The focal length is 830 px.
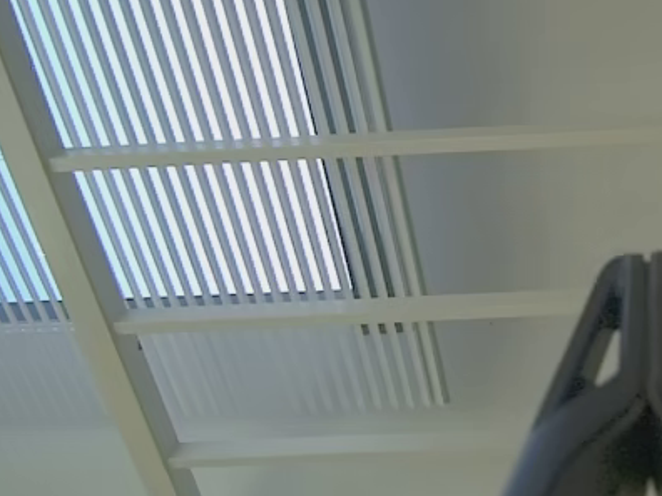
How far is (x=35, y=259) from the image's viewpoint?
1366 mm

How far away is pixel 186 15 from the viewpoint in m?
0.957

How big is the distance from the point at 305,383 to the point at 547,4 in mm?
619

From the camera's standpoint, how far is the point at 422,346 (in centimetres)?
112.4

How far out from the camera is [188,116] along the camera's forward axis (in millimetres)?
1023

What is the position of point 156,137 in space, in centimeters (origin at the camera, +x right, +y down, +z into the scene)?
(-18.6, -12.7, 104.9)

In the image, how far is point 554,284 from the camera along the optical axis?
109.3 centimetres

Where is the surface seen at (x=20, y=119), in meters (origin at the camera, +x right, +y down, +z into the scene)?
(-0.278, -0.124, 0.907)

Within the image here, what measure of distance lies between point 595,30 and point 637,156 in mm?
169

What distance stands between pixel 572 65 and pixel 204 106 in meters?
0.420

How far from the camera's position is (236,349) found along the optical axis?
1.217 m

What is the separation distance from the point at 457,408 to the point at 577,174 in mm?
385

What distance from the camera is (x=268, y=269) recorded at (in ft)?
3.688

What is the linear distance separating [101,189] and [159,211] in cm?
7.0

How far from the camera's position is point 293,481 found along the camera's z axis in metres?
1.260

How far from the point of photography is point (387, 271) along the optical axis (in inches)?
42.79

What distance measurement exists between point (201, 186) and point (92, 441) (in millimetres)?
562

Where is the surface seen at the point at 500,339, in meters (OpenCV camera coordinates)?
(0.224, 0.127, 1.104)
